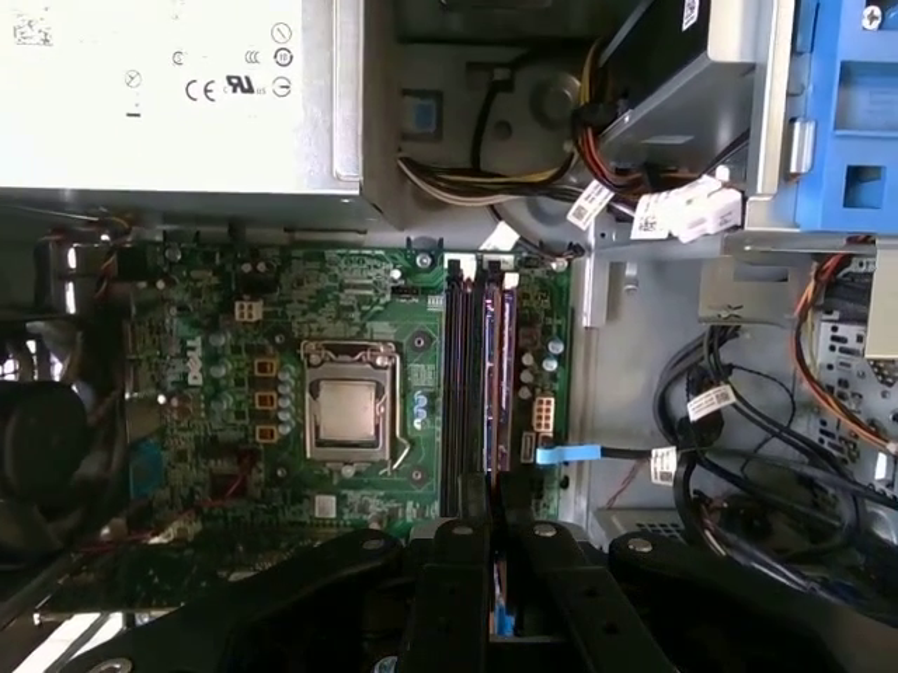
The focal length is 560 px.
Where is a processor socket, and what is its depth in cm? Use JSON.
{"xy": [351, 375], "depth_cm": 29.8}
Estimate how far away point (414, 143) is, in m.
0.29
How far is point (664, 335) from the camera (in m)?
0.32
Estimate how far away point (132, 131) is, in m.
0.15
